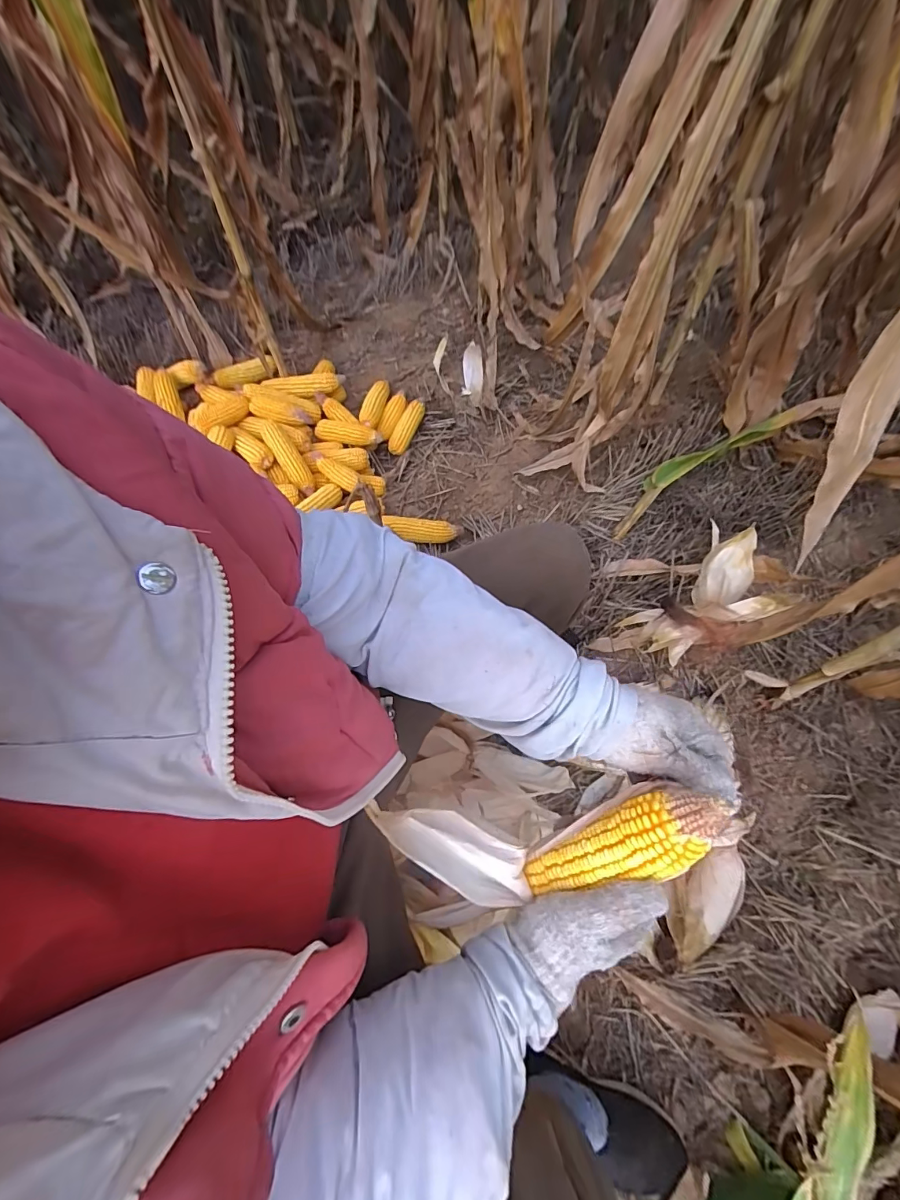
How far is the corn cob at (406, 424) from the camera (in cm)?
120.1
